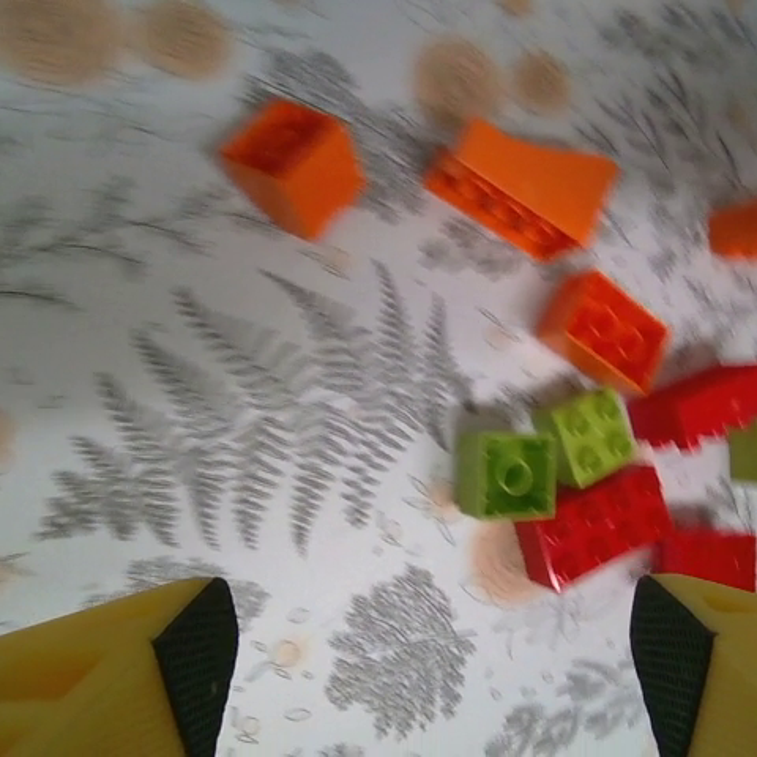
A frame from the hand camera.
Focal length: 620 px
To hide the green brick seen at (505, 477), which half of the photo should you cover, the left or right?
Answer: Right.
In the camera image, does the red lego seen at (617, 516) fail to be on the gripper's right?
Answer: No.
